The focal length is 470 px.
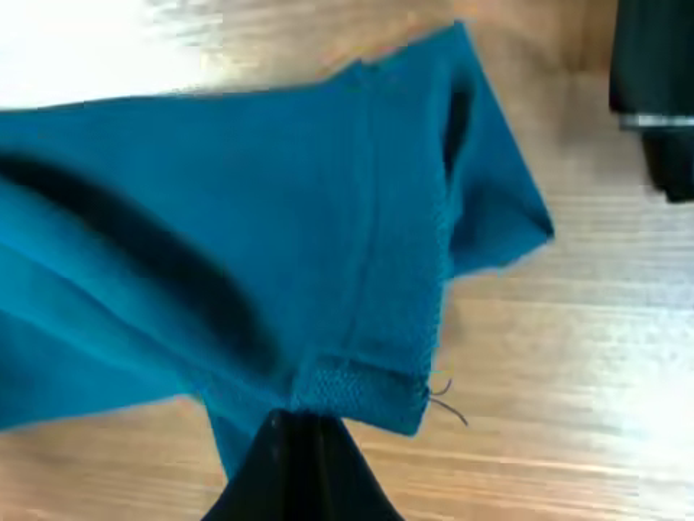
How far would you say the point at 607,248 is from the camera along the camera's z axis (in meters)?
0.208

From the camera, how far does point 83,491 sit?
343 mm

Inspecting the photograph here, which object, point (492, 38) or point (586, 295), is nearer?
point (492, 38)

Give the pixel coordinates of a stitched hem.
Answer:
(357, 391)

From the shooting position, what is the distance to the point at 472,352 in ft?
0.782

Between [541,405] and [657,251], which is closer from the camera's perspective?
[657,251]

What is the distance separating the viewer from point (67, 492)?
348 millimetres

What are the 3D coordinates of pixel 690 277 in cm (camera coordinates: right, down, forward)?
(14.3, 0.7, 20.6)

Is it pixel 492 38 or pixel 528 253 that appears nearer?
pixel 492 38

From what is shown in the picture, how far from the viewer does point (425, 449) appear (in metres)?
0.266

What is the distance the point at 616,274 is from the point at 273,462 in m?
0.193

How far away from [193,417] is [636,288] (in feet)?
0.829

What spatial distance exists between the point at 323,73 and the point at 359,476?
6.92 inches

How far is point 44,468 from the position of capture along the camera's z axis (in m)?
0.343

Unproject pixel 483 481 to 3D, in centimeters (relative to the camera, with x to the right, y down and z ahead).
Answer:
(7.6, 12.3, 26.7)

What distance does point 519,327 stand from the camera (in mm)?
229

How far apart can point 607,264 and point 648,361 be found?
2.06 inches

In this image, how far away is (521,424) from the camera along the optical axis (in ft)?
0.816

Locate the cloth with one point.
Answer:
[142, 248]
